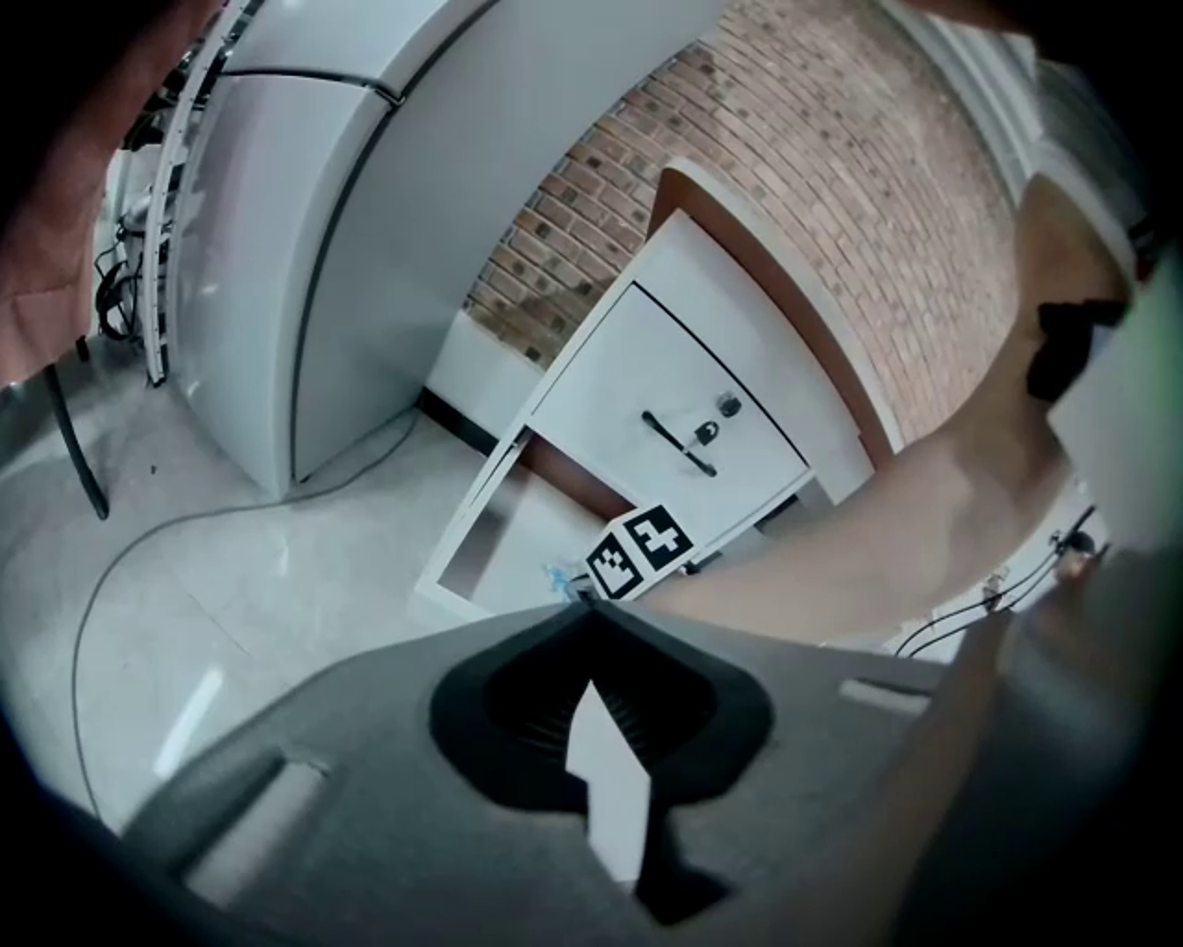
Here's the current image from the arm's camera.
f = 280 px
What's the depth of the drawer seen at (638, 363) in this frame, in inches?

10.6 in.

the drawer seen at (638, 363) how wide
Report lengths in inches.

7.4 in.

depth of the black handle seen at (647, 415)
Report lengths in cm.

28.8 cm.

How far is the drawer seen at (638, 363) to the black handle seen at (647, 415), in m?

0.054 m.

